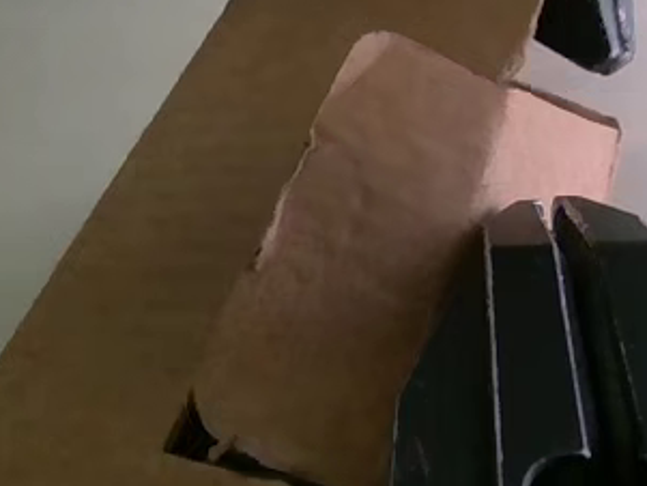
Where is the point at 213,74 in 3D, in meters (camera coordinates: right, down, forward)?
(-0.016, -0.024, 0.123)

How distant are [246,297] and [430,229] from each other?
0.022 m

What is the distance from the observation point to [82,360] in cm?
10.5

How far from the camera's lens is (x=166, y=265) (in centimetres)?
10.8

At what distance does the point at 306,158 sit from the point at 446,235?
0.019 metres

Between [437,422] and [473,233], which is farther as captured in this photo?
[473,233]

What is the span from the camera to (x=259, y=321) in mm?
91

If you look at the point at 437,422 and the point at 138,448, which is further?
the point at 138,448

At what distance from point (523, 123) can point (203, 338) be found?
47 millimetres

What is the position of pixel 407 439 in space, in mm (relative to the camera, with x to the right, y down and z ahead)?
(7, 15, 66)

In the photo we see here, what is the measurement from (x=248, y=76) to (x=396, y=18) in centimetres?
2.2

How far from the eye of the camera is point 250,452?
0.087 meters

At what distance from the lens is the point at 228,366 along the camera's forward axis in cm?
9.0

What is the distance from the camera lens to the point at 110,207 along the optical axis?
0.121 meters

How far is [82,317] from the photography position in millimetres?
109

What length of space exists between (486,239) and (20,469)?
0.057 metres

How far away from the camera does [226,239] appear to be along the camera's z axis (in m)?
0.105

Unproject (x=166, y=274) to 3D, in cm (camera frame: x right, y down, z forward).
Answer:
(-1.9, 0.4, 10.7)

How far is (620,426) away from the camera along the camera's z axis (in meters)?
0.063

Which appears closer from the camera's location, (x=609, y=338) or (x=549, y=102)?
(x=609, y=338)
